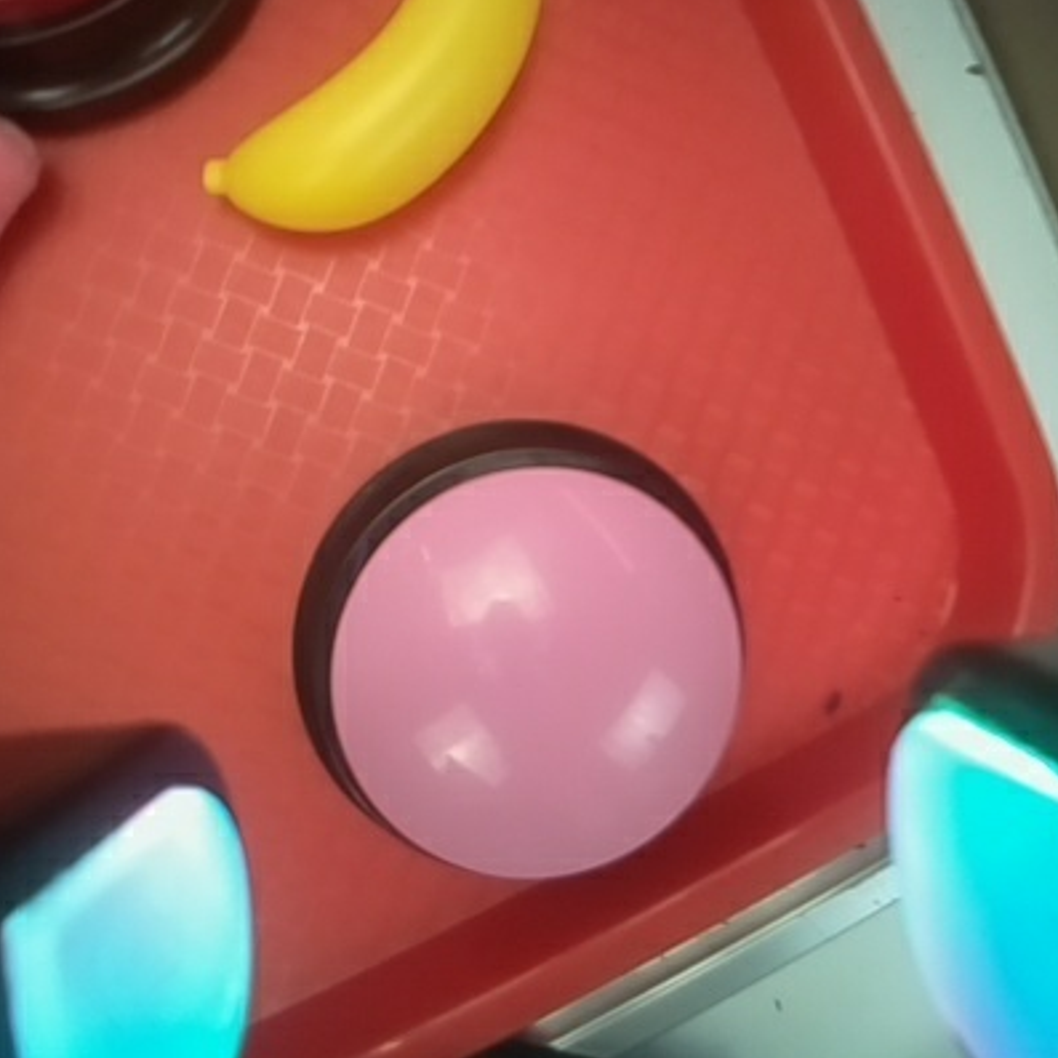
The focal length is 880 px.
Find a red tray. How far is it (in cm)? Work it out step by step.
Location: (51, 505)
Opposite edges: (112, 126), (857, 843)
Span in the image = √((857 - 112)² + (843 - 126)²) = 1034 px
Actual span ≈ 21.1 cm
Distance = focal length × actual span / span in the image = 880 × 21.1 / 1034 = 18.0 cm
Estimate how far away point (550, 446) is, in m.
0.161
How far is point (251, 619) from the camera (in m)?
0.173
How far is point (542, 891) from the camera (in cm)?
18.3
